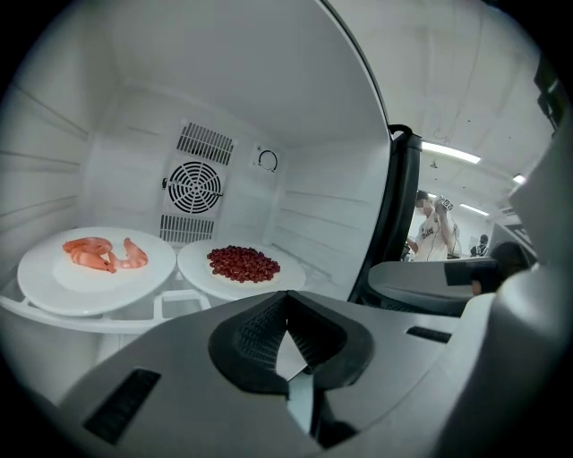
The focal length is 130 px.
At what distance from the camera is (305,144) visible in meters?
0.23

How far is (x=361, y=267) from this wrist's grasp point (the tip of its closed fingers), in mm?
122

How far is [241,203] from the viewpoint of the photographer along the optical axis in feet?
0.80

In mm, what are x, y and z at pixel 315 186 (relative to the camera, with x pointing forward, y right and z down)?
(232, 57, -69)

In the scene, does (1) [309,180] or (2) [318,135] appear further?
(1) [309,180]

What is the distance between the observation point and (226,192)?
220mm

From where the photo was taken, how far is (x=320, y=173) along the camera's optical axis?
0.23 meters

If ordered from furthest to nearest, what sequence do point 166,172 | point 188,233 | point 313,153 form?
point 313,153, point 188,233, point 166,172

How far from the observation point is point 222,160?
0.20 meters

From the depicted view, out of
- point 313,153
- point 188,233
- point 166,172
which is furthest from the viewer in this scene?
point 313,153

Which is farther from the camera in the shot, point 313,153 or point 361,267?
point 313,153

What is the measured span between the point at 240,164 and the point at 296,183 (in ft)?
0.37

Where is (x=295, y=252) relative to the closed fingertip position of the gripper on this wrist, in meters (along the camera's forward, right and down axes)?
(0.142, 0.015, -0.002)

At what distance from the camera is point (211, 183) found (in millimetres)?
197

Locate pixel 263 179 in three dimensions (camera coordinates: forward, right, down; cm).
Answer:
(26.0, -3.9, -9.1)

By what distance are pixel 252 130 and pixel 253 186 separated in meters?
0.10

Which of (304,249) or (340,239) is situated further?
(304,249)

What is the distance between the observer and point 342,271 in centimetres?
18.9

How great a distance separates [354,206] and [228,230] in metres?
0.21

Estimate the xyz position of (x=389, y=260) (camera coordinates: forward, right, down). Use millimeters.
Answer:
(161, 151, 50)

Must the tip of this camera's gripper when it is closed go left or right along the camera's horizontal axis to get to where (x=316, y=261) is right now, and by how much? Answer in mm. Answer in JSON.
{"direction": "right", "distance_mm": 47}

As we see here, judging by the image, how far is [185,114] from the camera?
140 mm

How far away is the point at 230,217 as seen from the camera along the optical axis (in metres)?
0.24

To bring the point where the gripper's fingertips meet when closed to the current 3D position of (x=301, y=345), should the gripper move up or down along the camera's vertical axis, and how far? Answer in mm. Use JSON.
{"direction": "down", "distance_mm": 40}

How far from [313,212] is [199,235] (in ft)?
0.65

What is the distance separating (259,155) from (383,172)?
21.1 centimetres

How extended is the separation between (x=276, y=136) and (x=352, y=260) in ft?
0.83
